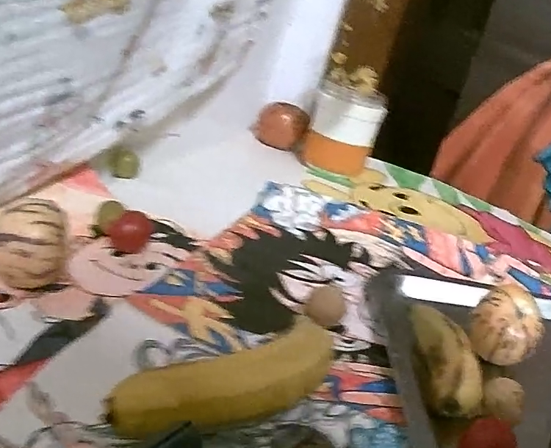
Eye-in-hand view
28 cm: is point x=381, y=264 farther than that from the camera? yes
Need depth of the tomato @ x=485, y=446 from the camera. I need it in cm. 23 cm
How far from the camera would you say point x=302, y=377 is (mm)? 246 mm
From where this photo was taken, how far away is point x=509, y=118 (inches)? 33 in
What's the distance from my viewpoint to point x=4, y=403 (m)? 0.21 m
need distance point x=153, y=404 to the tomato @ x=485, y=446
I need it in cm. 15 cm
